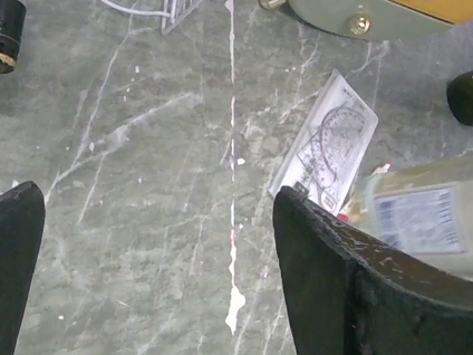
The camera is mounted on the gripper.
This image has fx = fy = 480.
Question: If someone denied that the small white packet located at x=318, y=171 is farther from the camera than the black cap located at x=2, y=10, would they be wrong or right?
Answer: wrong

Question: If this photo were mirrored horizontally, would the black cap located at x=2, y=10 appear to the right or left of the small white packet located at x=318, y=171?
Answer: right

Question: If objects in the photo were listed from top to bottom, which of the black cap located at x=2, y=10 or the small white packet located at x=318, y=171 would come later?
Answer: the small white packet

Question: If the aim is to nudge the black cap located at x=2, y=10 so it ends up further from the small white packet located at x=318, y=171, should the gripper contact the black cap located at x=2, y=10 on its right or left side from the camera's perspective?
Answer: right

Question: Would the black cap located at x=2, y=10 need a longer hook than the small white packet located at x=318, y=171 to pull it in to the camera?
Answer: no

